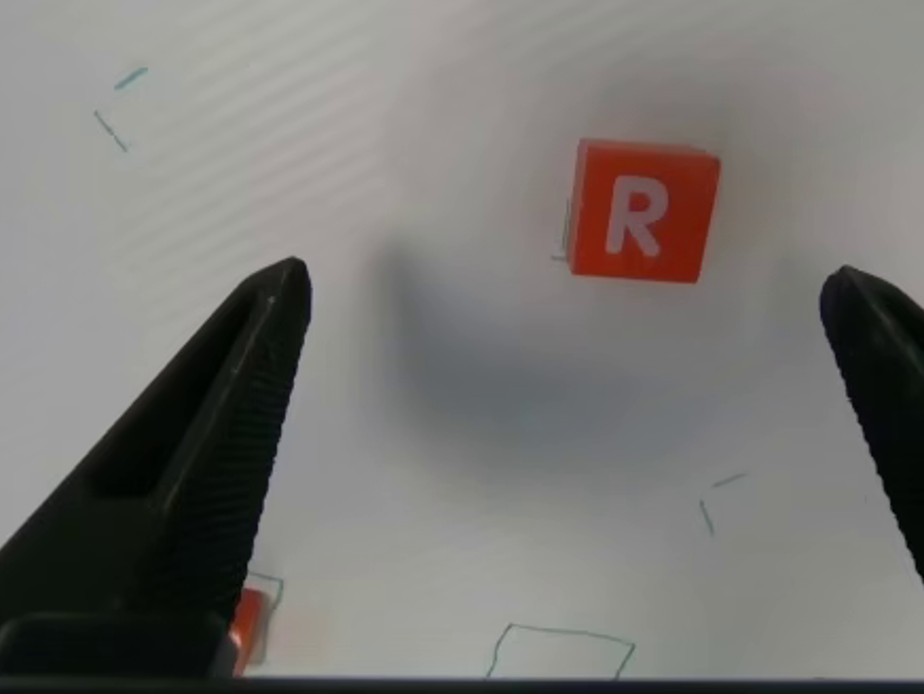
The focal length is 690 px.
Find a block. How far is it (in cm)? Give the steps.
Position in the image: (643, 189)
Edge pixels: (571, 204), (709, 218)
Size in the image = sqrt((709 - 571)^2 + (218 - 204)^2) = 139 px
Physical size: about 3.1 cm
Distance = focal length * physical size / size in the image = 690 * 3.1 / 139 = 15.4 cm
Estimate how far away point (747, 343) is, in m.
0.180
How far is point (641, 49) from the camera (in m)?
0.152
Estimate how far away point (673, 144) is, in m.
0.160
